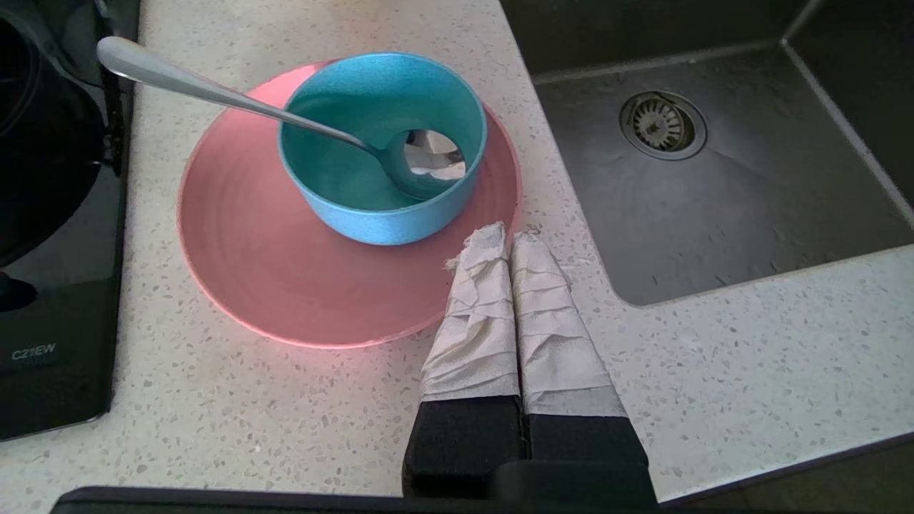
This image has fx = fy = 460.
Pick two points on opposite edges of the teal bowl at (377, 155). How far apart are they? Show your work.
Actual size: about 12.0 cm
Edge pixels: (356, 240), (403, 53)
Apparent size = sqrt((403 - 356)^2 + (240 - 53)^2) = 193 px
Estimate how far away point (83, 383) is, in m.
0.246
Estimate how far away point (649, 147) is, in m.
0.618
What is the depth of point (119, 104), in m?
0.326
